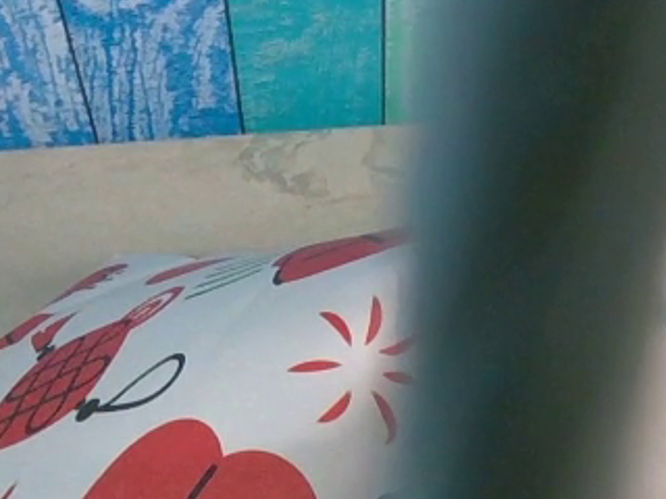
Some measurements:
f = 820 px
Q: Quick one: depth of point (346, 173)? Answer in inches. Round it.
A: 20 inches
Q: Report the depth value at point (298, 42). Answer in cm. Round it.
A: 52 centimetres
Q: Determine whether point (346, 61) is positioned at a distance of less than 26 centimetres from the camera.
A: No
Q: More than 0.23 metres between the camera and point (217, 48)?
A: Yes
